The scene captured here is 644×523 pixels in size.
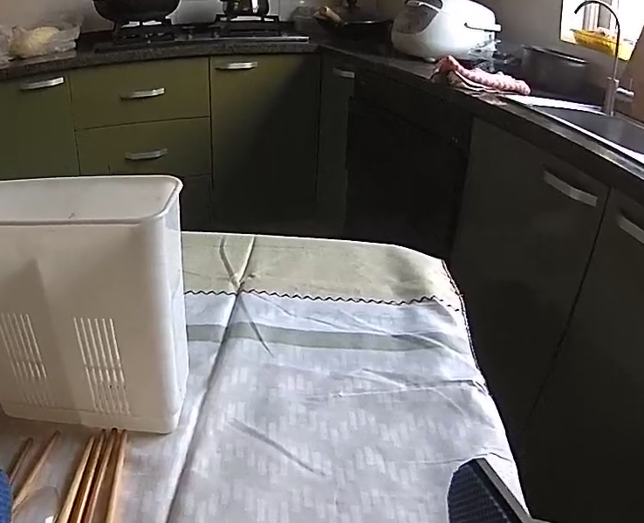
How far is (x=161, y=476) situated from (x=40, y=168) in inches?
66.14

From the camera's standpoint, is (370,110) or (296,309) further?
(370,110)

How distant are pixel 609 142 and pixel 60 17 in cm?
202.8

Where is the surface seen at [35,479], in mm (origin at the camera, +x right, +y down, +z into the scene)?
(-177, 136, 283)

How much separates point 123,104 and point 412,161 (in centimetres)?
97.9

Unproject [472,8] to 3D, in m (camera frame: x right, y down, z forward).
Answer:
(0.492, -0.784, 1.500)

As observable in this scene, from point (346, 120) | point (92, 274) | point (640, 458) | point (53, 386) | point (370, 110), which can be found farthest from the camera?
point (346, 120)

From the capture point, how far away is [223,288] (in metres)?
0.50

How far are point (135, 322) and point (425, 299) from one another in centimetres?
30.1

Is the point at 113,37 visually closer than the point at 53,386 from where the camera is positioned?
No

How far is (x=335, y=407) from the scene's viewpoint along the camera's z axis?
37.2 cm

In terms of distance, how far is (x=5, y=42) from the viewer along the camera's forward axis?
62.47 inches

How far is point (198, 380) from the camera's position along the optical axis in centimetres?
38.2

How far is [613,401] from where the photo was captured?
80.4 cm

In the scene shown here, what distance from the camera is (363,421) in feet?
1.19

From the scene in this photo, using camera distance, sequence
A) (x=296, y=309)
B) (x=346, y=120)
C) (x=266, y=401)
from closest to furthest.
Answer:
(x=266, y=401) < (x=296, y=309) < (x=346, y=120)

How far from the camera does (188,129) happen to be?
1.80 m

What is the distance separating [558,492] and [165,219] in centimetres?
99.4

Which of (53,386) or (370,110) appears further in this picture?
(370,110)

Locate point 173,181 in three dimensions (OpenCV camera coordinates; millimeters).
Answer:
(-85, -48, 303)

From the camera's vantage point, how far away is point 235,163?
6.322 ft

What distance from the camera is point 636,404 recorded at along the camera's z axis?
2.470 ft

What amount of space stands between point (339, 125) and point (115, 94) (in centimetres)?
75.4
